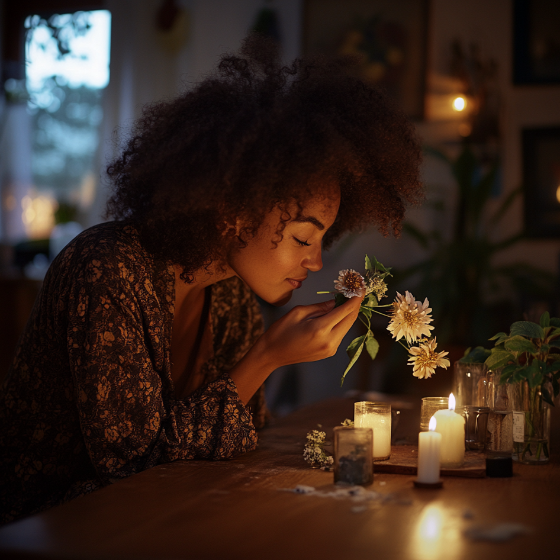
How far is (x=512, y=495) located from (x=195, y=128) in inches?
33.0

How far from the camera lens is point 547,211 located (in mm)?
4136

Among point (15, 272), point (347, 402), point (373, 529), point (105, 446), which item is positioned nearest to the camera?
point (373, 529)

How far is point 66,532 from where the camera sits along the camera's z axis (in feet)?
2.45

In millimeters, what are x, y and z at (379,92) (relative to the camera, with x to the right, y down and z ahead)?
(214, -405, 1443)

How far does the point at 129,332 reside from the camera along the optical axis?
1174mm

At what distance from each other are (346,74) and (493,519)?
97 cm

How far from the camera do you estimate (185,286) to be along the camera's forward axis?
1527 mm

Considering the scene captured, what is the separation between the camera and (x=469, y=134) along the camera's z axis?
13.6 ft

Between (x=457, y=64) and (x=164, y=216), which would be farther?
(x=457, y=64)

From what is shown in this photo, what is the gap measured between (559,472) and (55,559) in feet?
2.60

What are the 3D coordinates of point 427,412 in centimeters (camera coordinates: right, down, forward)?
(26, 23, 117)

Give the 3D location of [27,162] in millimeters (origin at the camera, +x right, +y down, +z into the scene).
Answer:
(-1795, -836, 4733)

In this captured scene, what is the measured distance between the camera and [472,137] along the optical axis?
4143 millimetres

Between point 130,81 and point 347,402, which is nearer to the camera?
point 347,402

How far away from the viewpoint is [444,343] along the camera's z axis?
378 cm

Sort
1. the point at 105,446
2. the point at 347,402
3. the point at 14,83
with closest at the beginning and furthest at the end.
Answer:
the point at 105,446 < the point at 347,402 < the point at 14,83

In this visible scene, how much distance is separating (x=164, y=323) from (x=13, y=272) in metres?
2.74

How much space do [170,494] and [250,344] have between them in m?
0.80

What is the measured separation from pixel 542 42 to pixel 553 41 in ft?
0.21

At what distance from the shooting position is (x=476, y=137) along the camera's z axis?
4.14m

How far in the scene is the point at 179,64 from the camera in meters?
4.59

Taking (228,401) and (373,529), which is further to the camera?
(228,401)
